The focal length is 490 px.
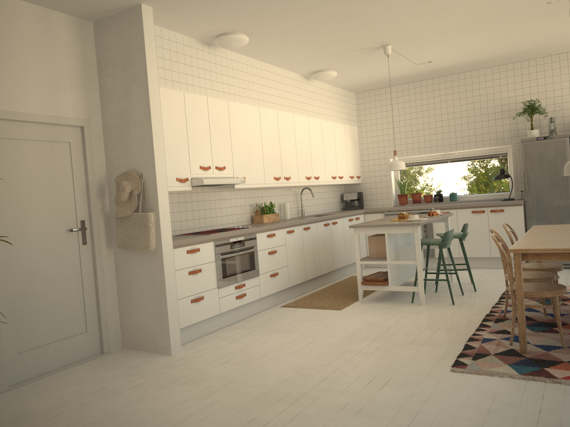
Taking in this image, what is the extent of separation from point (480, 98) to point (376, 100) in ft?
5.37

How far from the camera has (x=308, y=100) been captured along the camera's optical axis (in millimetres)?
6961

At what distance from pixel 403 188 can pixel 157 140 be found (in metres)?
4.95

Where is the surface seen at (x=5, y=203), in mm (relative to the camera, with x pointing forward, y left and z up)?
(3637, 2061, 45)

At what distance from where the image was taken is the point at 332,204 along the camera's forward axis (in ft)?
26.7

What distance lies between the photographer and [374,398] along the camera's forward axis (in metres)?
2.92

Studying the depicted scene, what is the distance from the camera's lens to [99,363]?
4025 mm

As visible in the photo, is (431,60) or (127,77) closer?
(127,77)

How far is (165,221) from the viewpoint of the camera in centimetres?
411

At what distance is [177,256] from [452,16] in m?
3.56

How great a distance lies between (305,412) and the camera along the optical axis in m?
2.81

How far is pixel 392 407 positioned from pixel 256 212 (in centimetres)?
365

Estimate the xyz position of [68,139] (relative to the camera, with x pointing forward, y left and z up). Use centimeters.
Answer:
(410, 180, 58)

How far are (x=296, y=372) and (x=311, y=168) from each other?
387cm

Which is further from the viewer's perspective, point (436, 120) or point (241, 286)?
point (436, 120)

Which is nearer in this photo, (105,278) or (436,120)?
(105,278)

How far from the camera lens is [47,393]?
3427mm

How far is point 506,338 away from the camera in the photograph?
3.76 meters

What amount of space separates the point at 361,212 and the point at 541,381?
4826mm

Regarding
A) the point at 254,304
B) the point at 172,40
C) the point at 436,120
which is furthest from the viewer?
the point at 436,120

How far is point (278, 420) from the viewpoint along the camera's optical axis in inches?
108

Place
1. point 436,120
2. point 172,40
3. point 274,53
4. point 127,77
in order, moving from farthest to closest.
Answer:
point 436,120, point 274,53, point 172,40, point 127,77

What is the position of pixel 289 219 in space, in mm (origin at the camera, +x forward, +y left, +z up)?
(6636, -56, -127)
